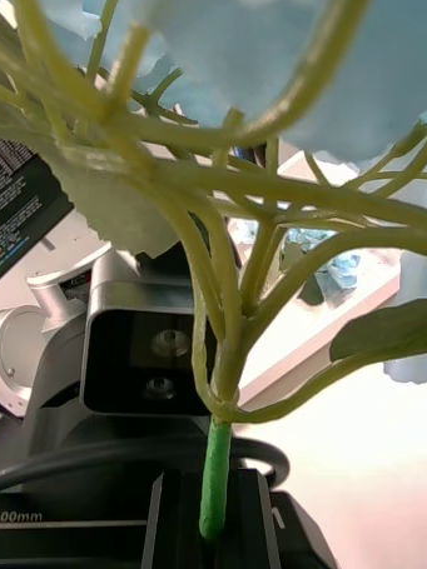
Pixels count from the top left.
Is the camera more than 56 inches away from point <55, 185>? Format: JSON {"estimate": true}
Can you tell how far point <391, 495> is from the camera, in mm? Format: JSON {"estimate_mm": 429}
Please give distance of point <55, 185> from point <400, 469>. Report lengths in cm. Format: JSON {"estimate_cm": 167.9}
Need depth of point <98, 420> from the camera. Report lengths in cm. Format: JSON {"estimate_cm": 16.9}
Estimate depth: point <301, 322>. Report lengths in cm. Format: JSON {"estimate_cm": 63.6}
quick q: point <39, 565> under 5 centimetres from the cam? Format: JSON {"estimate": false}
